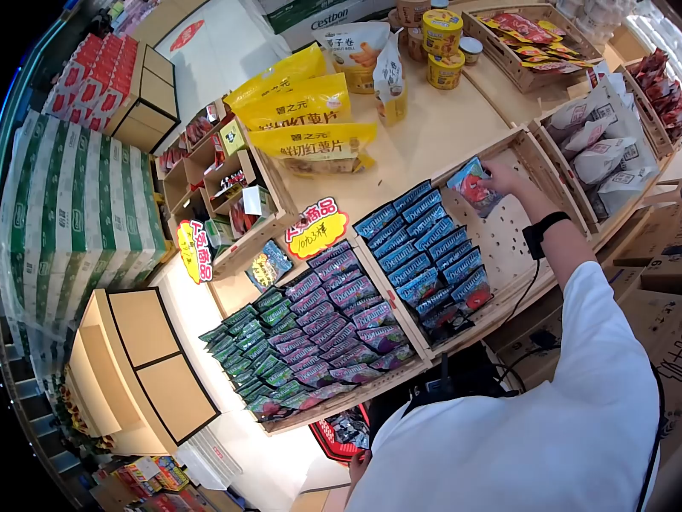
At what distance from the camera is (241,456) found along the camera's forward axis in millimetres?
1520

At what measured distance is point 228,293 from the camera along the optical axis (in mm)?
841

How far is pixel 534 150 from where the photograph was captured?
540 millimetres

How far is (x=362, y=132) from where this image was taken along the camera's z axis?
572 millimetres

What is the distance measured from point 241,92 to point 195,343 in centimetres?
163.8

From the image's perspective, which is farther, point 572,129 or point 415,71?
point 415,71

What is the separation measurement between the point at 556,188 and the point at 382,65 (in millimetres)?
588

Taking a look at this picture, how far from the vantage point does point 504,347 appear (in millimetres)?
708

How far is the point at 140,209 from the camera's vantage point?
1.36 m

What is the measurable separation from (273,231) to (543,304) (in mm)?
904

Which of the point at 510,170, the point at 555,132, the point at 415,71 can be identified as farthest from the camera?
the point at 415,71

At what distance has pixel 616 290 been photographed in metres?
0.43

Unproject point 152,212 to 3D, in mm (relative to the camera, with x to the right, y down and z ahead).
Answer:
(-1356, -296, 1491)

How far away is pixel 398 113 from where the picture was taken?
69.4 cm

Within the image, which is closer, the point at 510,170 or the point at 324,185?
the point at 510,170

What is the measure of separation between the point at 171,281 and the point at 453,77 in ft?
6.72

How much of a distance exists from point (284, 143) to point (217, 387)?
1.72 metres

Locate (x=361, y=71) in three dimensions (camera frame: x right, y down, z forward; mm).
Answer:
(44, -551, 643)

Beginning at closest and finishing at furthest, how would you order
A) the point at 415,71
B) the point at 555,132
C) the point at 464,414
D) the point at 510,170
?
the point at 464,414 → the point at 510,170 → the point at 555,132 → the point at 415,71

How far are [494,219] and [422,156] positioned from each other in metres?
0.29

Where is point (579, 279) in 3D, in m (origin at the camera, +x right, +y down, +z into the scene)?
(0.335, 0.036, 0.256)

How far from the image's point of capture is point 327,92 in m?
0.55

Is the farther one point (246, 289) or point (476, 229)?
point (246, 289)
